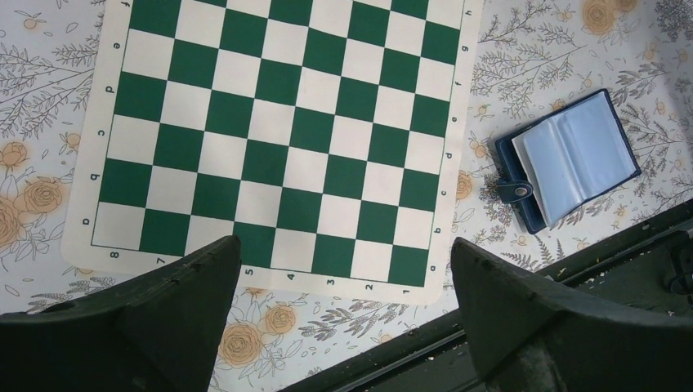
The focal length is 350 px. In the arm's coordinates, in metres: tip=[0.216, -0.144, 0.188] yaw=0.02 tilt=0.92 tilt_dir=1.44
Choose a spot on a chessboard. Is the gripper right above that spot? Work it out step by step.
Chessboard: pixel (273, 131)
Going straight down, the gripper lands at: (307, 226)
Error right in the picture ≈ -0.032 m
Error up in the picture ≈ 0.086 m
Picture right, in the arm's axes = (cos(yaw), sin(yaw)) = (cos(0.02), sin(0.02)) = (1.000, 0.020)
Picture up, in the arm's axes = (-sin(yaw), cos(yaw)) = (-0.020, 1.000)
Move = error right * picture right + error up * picture up = -0.032 * (1.000, 0.020) + 0.086 * (-0.020, 1.000) = (-0.034, 0.085) m
Target = tip + move = (0.216, -0.144) + (-0.034, 0.085) = (0.182, -0.059) m
Length of the move = sqrt((-0.034)^2 + 0.085^2) = 0.092 m
Lined up (within 0.02 m)? 0.092 >= 0.02, so no
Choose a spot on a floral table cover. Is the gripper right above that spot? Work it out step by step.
Floral table cover: pixel (564, 48)
Going straight down, the gripper lands at: (307, 226)
Error right in the picture ≈ 0.272 m
Error up in the picture ≈ 0.191 m
Picture right, in the arm's axes = (cos(yaw), sin(yaw)) = (cos(0.02), sin(0.02)) = (1.000, 0.020)
Picture up, in the arm's axes = (-sin(yaw), cos(yaw)) = (-0.020, 1.000)
Move = error right * picture right + error up * picture up = 0.272 * (1.000, 0.020) + 0.191 * (-0.020, 1.000) = (0.268, 0.196) m
Target = tip + move = (0.216, -0.144) + (0.268, 0.196) = (0.484, 0.052) m
Length of the move = sqrt(0.268^2 + 0.196^2) = 0.332 m
Lined up (within 0.02 m)? 0.332 >= 0.02, so no
